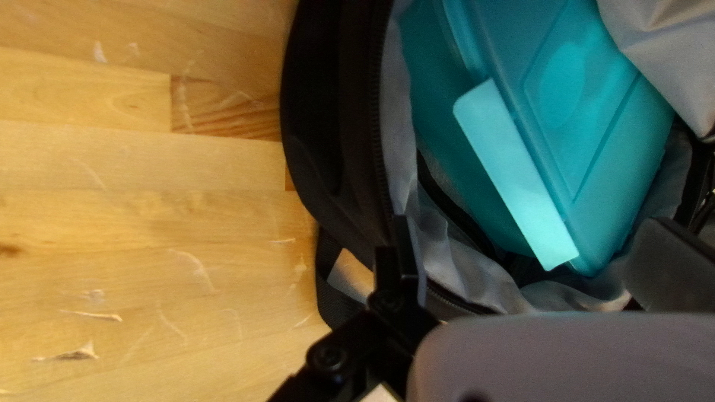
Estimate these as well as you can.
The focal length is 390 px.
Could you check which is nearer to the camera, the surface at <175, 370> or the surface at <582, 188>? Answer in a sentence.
Comparing how far the surface at <175, 370> and the surface at <582, 188> are from the camera, the nearer is the surface at <175, 370>.
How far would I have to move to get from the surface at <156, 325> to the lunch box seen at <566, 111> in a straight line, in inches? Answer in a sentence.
The 3D distance between the surface at <156, 325> and the lunch box seen at <566, 111> comes to 9.6 inches.
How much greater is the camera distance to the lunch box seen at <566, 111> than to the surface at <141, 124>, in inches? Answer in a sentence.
The camera's distance to the lunch box seen at <566, 111> is greater than its distance to the surface at <141, 124> by 1.6 inches.
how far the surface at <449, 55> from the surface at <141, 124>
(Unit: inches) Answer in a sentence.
The distance of the surface at <449, 55> from the surface at <141, 124> is about 6.0 inches.
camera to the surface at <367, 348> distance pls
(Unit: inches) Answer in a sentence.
By my estimate, the surface at <367, 348> is 3.9 inches from the camera.
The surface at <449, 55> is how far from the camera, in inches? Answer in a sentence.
The z-distance from the camera to the surface at <449, 55> is 7.9 inches.
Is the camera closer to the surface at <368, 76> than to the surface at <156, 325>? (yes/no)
yes
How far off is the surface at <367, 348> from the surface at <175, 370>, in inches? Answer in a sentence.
A string stretched from the surface at <175, 370> to the surface at <367, 348> would measure 5.6 inches.
